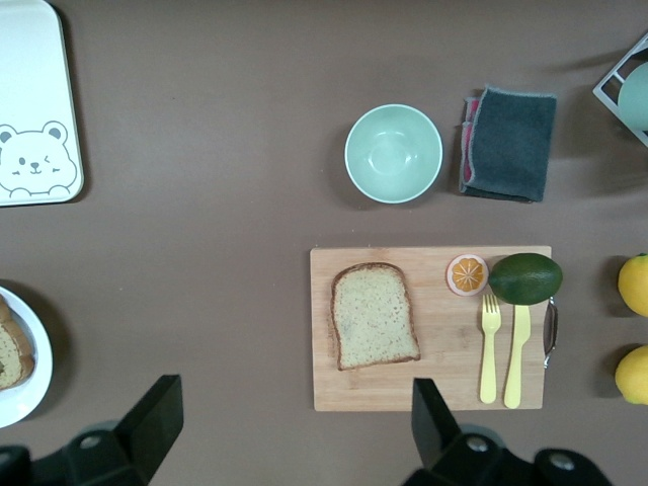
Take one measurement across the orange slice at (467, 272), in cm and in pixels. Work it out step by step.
Actual span ≈ 5.6 cm
Edges: (467, 254), (467, 295)
Apparent span = 295 − 254 = 41 px
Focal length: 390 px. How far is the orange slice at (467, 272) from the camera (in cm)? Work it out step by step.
Depth = focal length × actual span ÷ apparent span = 390 × 5.6 ÷ 41 = 53.3 cm
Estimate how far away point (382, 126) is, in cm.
50.1
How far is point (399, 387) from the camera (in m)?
0.561
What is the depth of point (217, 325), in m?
0.571
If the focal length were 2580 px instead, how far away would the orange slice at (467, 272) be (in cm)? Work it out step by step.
Depth = focal length × actual span ÷ apparent span = 2580 × 5.6 ÷ 41 = 352.4 cm
